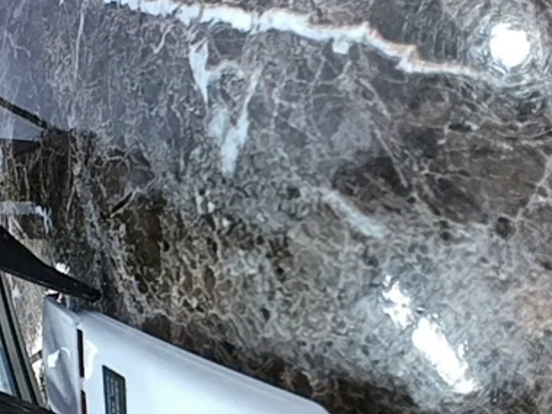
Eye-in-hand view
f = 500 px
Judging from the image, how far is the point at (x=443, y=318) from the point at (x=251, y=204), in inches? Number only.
2.2
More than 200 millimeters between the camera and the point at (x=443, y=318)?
no
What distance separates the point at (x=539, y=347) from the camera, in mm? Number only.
69
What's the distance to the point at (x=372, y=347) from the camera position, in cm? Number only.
9.3
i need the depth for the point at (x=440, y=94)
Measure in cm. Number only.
8.5
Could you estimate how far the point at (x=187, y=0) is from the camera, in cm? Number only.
14.5
